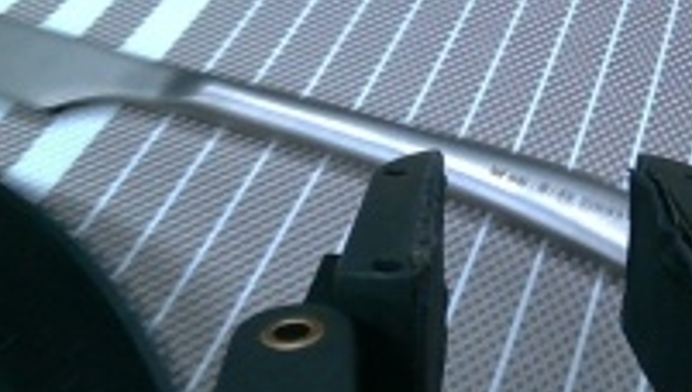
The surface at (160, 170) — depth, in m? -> 0.170
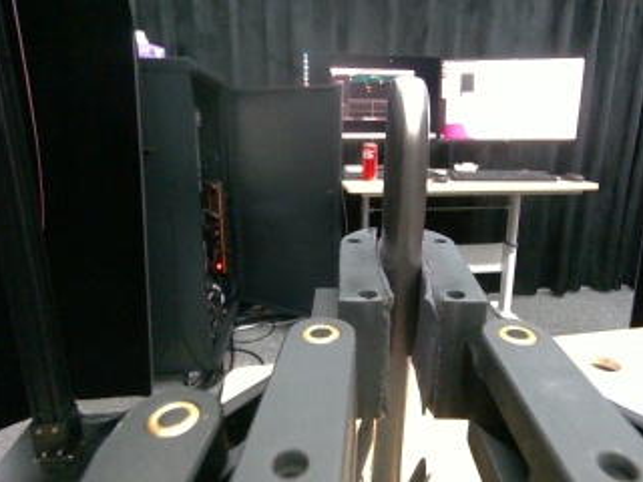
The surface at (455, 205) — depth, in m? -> 2.185
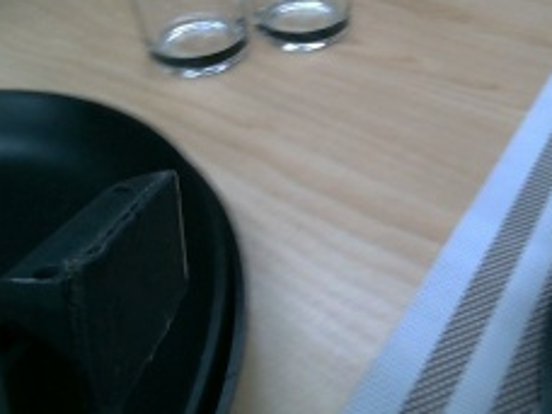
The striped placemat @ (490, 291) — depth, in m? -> 0.178
